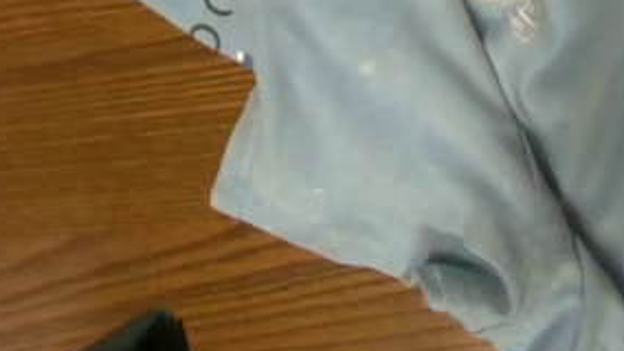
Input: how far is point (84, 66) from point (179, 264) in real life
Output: The distance is about 10.7 cm.
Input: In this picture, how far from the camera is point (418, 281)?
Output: The camera is 30.0 cm from point (418, 281).
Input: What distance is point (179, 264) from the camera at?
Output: It's roughly 37.7 cm from the lens.
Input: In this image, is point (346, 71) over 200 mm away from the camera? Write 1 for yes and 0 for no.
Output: 1
